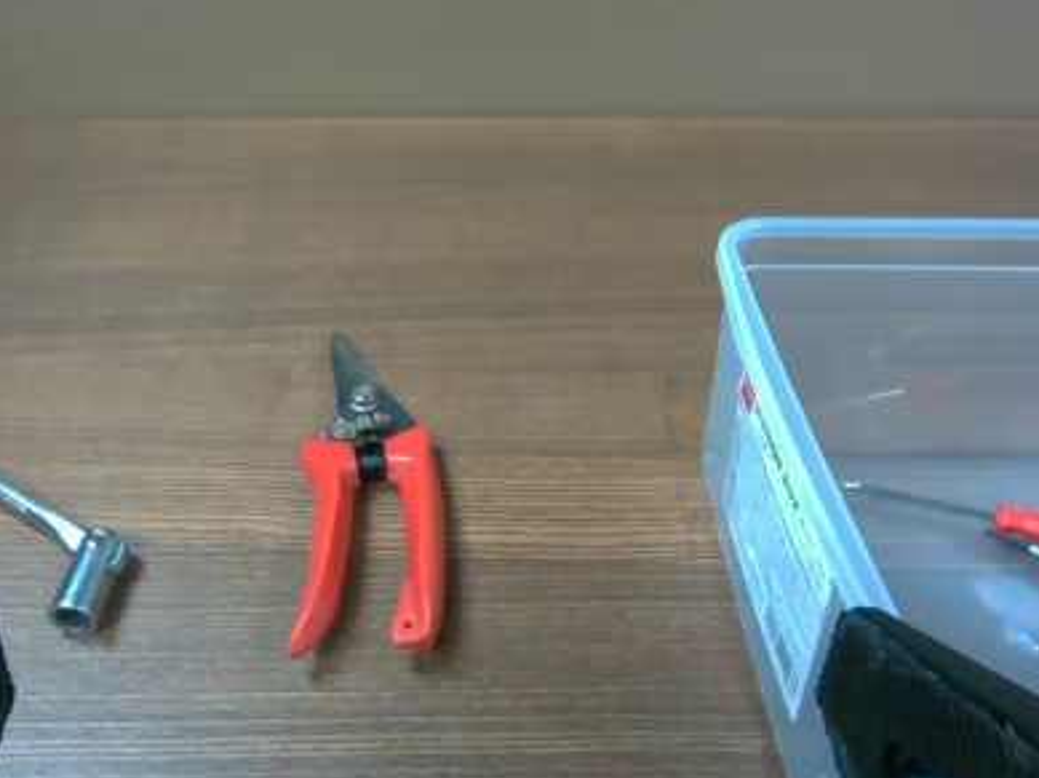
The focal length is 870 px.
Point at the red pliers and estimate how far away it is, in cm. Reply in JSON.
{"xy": [375, 447], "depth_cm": 33.8}
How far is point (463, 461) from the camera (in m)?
0.343
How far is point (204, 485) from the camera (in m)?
0.338
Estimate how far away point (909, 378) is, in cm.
31.3
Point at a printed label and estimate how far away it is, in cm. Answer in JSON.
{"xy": [783, 562], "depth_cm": 21.2}
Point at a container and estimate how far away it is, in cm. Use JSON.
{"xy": [968, 362], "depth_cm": 30.8}
